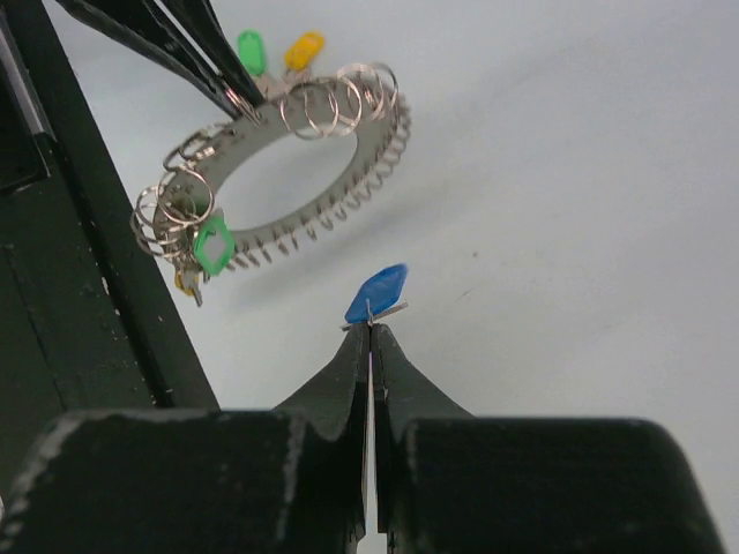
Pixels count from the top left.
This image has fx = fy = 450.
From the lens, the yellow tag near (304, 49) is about 16.9 inches away.
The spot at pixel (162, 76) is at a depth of 16.2 inches.
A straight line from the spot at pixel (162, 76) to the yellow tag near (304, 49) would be 5.3 inches long.
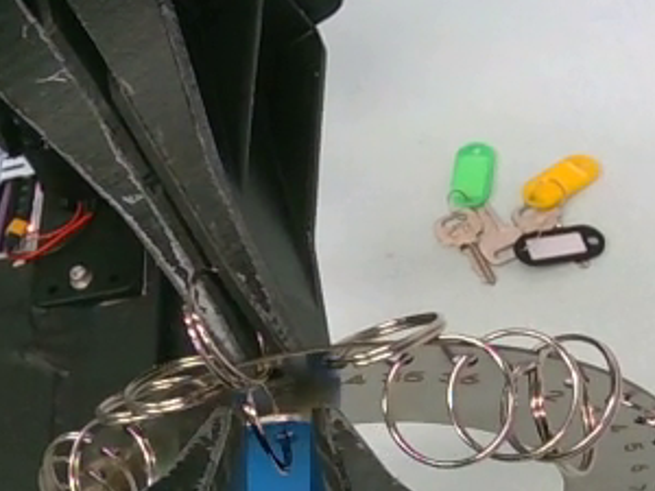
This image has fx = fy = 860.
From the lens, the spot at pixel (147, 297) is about 19.6 inches away.
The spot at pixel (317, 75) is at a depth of 7.4 inches.
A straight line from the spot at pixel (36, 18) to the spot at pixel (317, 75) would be 2.6 inches long.
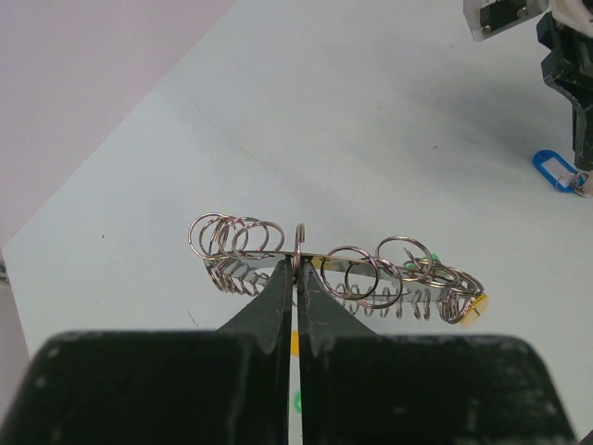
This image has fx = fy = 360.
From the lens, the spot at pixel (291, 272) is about 5.2 inches away.
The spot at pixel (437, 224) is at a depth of 14.0 inches.
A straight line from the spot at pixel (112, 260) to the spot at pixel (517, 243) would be 19.6 inches long.
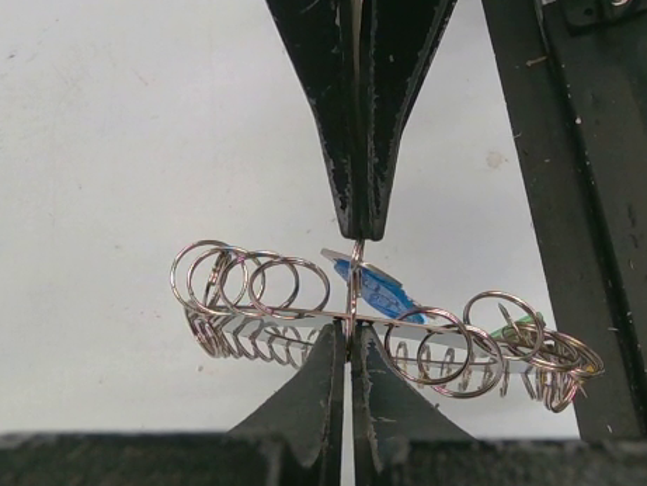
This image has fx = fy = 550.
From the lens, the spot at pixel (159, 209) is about 18.3 inches away.
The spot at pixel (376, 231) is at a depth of 6.0 inches.
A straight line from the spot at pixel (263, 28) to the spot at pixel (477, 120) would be 8.4 inches long.
